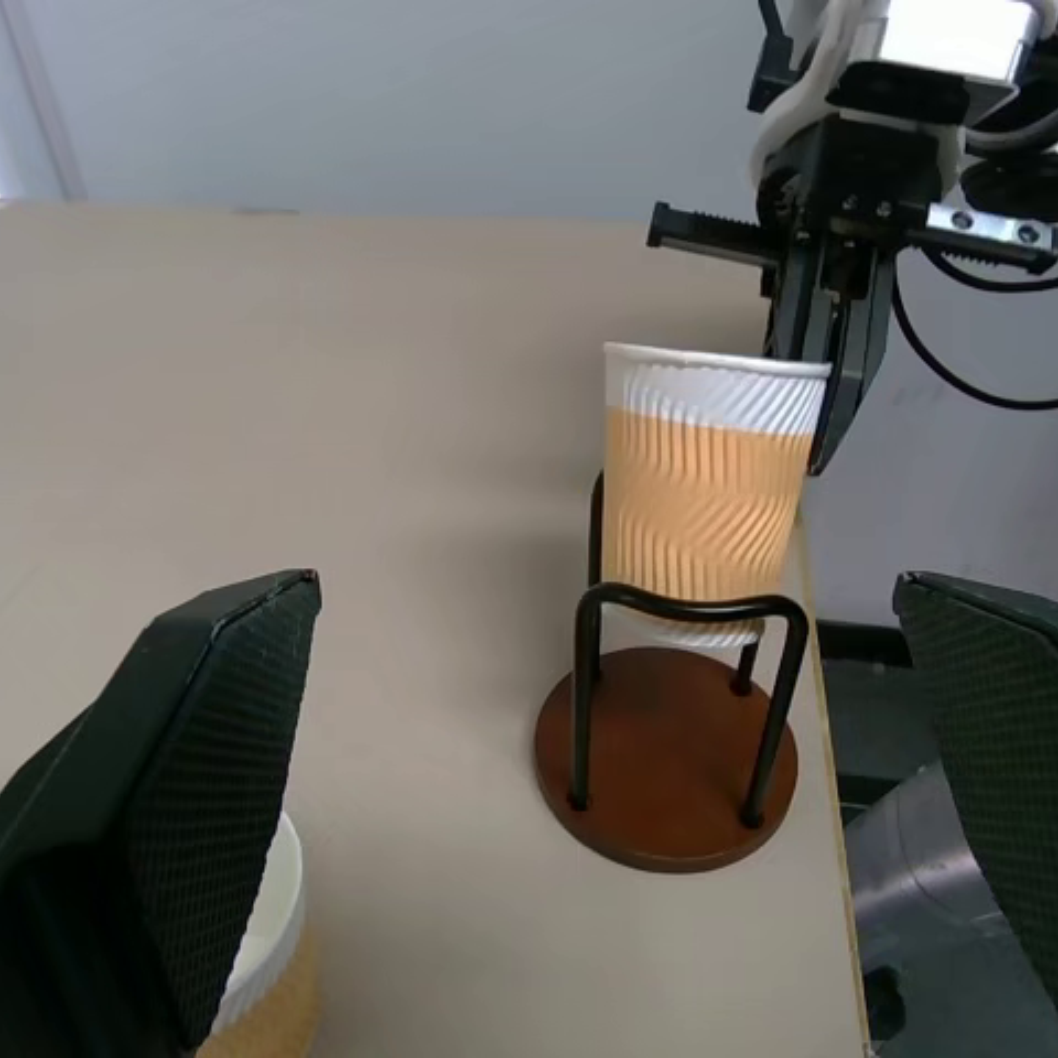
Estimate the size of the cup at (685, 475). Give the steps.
Actual size ≈ 5.9 cm
Opposite edges: (605, 467), (801, 487)
Size in the image = √((801 − 605)² + (487 − 467)²) = 197 px
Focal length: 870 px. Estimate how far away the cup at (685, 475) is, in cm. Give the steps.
Depth = focal length × actual size / size in the image = 870 × 5.9 / 197 = 26.1 cm
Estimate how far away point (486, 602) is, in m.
0.410
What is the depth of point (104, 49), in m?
0.860
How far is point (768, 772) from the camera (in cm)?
30.6
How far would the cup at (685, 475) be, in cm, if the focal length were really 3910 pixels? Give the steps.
Depth = focal length × actual size / size in the image = 3910 × 5.9 / 197 = 117.1 cm
